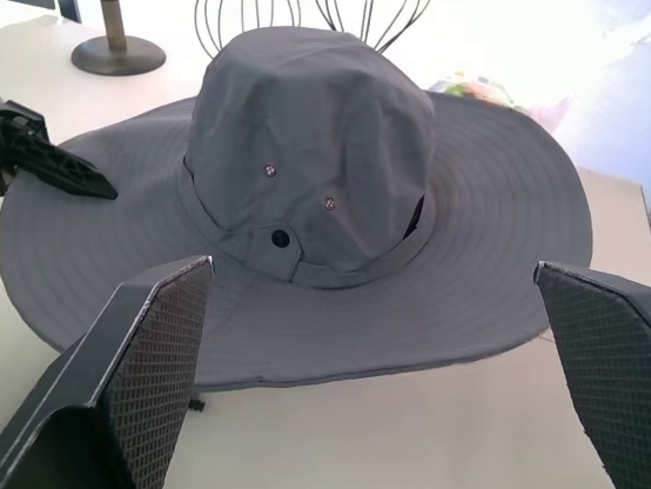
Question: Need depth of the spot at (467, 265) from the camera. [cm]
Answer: Roughly 23.6 cm.

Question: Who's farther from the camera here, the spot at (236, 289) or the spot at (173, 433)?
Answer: The spot at (236, 289) lies farther out.

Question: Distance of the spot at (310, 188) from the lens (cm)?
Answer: I'd estimate 21.4 cm.

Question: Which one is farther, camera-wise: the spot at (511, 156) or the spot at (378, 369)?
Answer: I think the spot at (511, 156).

